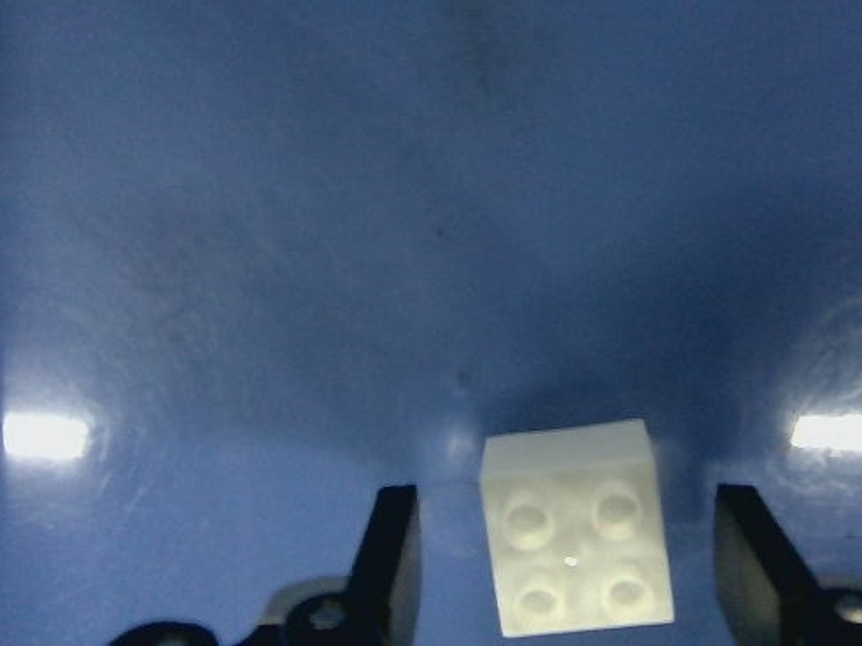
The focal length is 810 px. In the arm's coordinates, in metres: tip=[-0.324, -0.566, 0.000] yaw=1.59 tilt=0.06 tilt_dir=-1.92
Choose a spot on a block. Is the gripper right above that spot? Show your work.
Block: at (570, 496)
Where the gripper would land: (573, 520)
Error right in the picture: about -0.001 m
Error up in the picture: about 0.011 m
Picture right, in the arm's axes = (cos(yaw), sin(yaw)) = (cos(1.59), sin(1.59)) = (-0.019, 1.000)
Picture up, in the arm's axes = (-sin(yaw), cos(yaw)) = (-1.000, -0.019)
Move = error right * picture right + error up * picture up = -0.001 * (-0.019, 1.000) + 0.011 * (-1.000, -0.019) = (-0.011, -0.001) m
Goal = tip + move = (-0.324, -0.566) + (-0.011, -0.001) = (-0.335, -0.567) m
Distance to move = sqrt((-0.011)^2 + (-0.001)^2) = 0.011 m
Lined up (within 0.02 m)? 0.011 < 0.02, so yes
